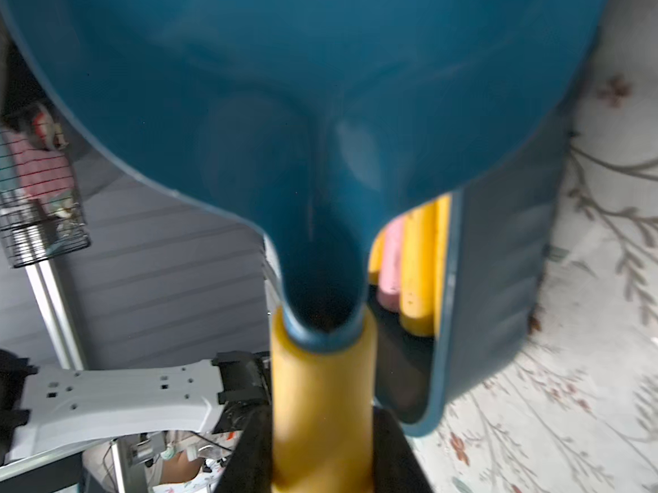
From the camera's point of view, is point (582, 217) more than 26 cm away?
No.
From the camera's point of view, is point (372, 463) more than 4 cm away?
Yes.
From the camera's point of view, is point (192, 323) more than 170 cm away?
No.
